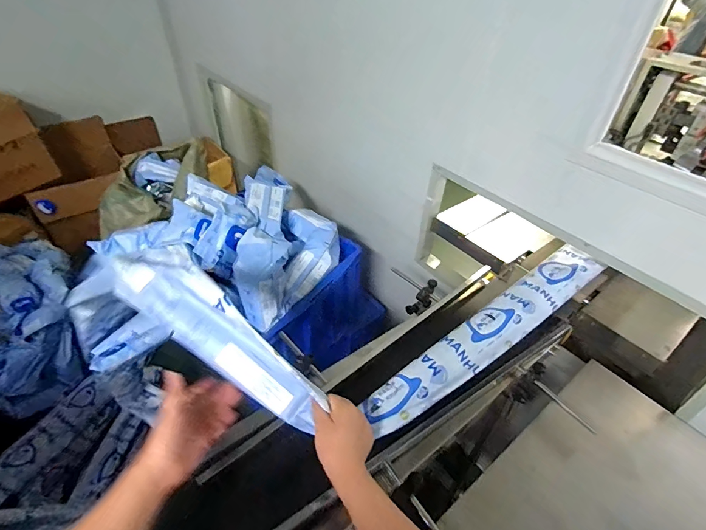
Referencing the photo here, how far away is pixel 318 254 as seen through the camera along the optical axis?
1112mm

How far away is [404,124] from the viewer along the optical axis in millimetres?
1347

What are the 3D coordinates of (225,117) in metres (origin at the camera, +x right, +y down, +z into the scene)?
(-0.815, -0.938, 2.442)

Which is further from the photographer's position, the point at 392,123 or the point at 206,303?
the point at 392,123

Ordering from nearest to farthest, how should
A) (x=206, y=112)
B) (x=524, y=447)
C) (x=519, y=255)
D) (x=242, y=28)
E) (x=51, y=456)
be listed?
(x=524, y=447)
(x=519, y=255)
(x=51, y=456)
(x=242, y=28)
(x=206, y=112)

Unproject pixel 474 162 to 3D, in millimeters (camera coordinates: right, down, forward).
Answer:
(354, -299, 1118)

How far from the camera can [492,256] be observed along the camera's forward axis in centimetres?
106.5

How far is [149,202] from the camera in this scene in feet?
4.87

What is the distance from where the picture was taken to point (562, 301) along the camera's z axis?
78.0 cm

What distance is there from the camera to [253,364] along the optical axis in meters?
0.53

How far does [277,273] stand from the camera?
101.9 cm

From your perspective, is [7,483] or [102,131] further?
[102,131]

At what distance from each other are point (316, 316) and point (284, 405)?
0.60 metres

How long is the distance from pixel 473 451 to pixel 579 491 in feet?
0.59

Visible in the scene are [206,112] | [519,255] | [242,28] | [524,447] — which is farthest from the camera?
[206,112]

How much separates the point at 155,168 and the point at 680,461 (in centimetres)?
181.2

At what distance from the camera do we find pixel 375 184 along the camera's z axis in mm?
1440

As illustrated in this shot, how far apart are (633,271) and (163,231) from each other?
119.6 cm

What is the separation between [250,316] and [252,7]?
192.4 centimetres

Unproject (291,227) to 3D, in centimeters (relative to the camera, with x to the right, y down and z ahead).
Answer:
(-19.8, -12.2, 122.9)

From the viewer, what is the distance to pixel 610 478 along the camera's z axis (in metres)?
0.68

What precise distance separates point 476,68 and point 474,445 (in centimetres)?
94.9

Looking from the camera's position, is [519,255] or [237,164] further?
[237,164]
